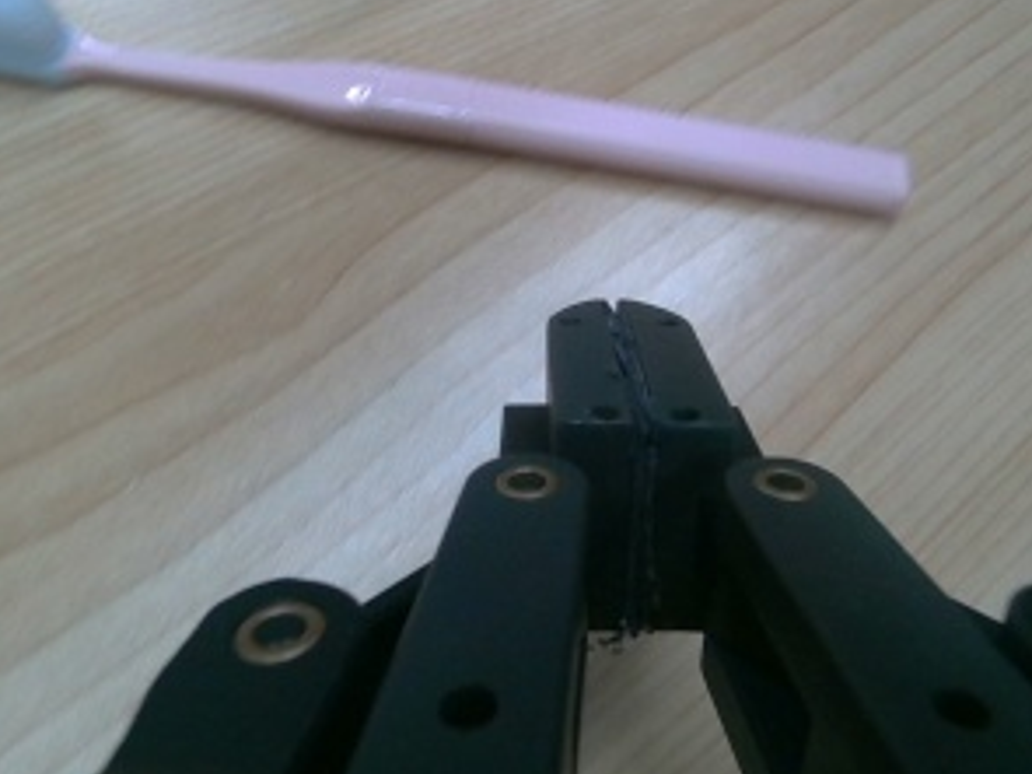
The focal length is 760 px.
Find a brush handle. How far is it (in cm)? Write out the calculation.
Pixel: (411, 103)
Edge pixels: (77, 46), (909, 185)
Apparent size = sqrt((909 - 77)^2 + (185 - 46)^2) = 844 px
Actual size: about 16.4 cm
Distance = focal length * actual size / apparent size = 760 * 16.4 / 844 = 14.8 cm
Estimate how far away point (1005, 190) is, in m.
0.158
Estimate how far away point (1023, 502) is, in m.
0.132
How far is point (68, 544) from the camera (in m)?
0.111
